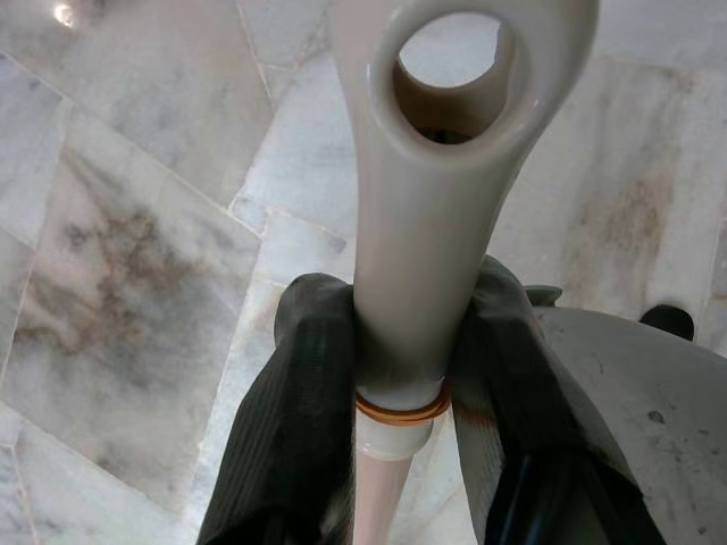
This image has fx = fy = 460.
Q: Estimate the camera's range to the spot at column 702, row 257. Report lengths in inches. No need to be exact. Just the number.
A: 24
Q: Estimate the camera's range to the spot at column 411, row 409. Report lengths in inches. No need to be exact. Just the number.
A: 4
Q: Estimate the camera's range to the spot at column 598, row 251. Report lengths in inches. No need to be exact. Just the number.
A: 24
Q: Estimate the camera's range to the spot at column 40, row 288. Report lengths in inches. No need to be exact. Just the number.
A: 27
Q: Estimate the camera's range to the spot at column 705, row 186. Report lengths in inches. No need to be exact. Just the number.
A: 24
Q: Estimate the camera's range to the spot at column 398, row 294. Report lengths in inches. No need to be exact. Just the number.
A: 3
